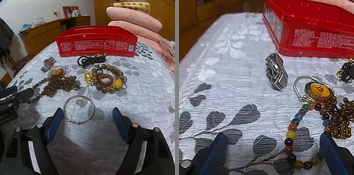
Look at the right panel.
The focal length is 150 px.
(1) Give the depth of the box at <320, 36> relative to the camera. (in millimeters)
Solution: About 214 millimeters.
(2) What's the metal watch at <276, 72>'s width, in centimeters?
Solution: About 2.2 centimeters.
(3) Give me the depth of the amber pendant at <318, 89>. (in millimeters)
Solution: Close to 170 millimeters.
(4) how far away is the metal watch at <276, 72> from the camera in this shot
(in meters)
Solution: 0.176 meters, roughly.
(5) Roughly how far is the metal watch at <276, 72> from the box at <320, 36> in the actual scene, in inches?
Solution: Estimated: 4.1 inches.
